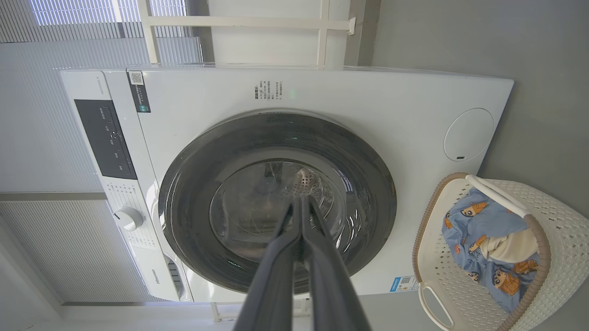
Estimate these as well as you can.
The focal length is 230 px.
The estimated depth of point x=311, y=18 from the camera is 98 centimetres.
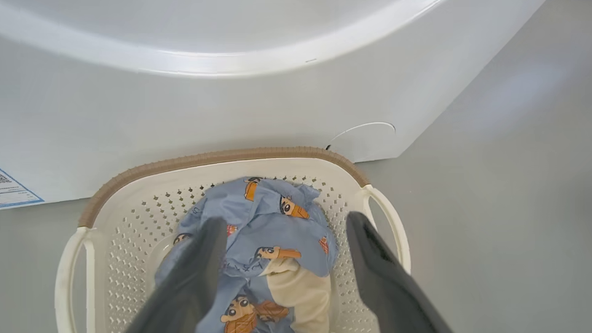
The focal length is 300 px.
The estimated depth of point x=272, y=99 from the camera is 28 centimetres.
